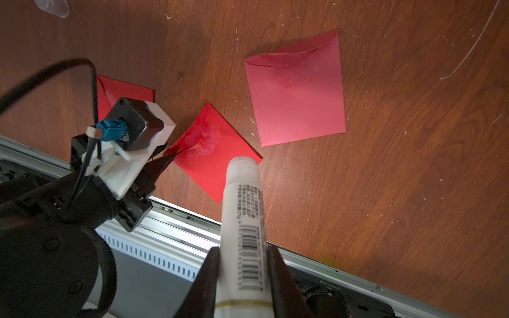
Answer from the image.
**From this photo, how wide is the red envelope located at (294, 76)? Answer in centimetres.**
10.7

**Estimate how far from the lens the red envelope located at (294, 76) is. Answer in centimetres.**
21.4

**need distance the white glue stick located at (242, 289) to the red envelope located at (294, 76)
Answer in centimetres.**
20.8

